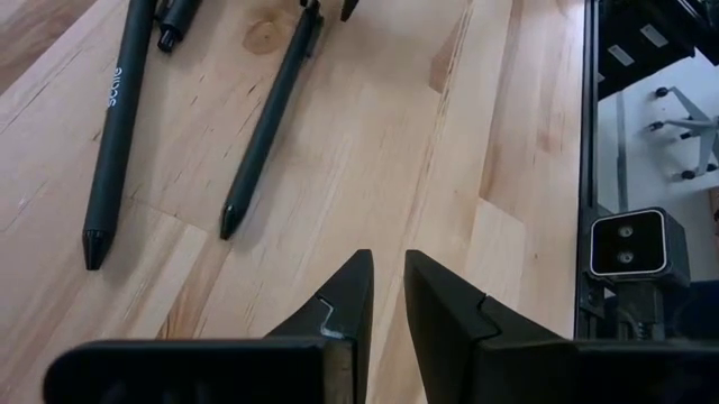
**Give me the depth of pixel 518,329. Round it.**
0.06 metres

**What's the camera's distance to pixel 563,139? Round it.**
0.30 metres

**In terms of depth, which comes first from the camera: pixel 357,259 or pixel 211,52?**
pixel 357,259

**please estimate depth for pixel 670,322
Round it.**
0.23 metres

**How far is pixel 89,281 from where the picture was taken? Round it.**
0.13 metres

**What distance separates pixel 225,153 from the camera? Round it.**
0.17 metres

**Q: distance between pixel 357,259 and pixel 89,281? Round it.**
0.10 metres

